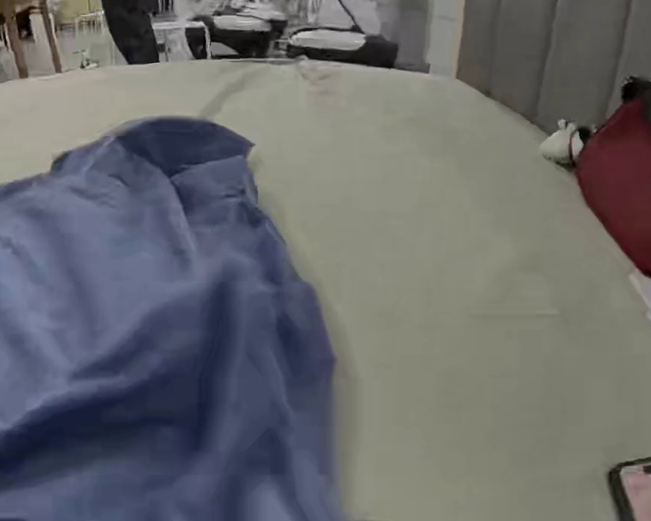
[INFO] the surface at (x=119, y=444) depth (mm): 149
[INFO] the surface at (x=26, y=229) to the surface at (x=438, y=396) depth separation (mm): 56
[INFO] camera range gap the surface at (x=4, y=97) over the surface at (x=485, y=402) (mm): 412
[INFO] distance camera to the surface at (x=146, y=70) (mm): 757
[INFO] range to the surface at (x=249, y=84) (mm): 678
